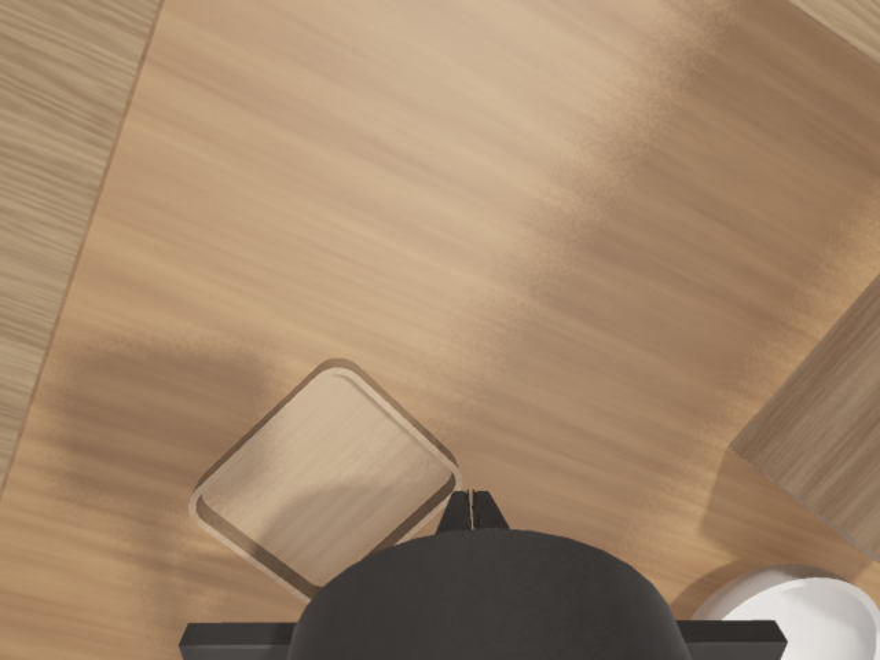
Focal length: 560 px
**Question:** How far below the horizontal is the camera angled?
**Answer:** 72 degrees.

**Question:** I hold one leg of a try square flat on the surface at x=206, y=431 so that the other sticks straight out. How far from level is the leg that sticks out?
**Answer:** 90 degrees.

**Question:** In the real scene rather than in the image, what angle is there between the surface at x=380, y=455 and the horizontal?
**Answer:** 0 degrees.

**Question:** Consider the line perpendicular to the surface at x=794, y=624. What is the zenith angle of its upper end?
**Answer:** 22 degrees.

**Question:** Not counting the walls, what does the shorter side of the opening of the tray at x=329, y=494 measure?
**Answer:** 62 mm.

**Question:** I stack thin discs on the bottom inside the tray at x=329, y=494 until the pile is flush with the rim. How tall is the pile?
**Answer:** 8 mm.

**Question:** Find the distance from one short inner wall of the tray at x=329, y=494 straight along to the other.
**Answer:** 70 mm.

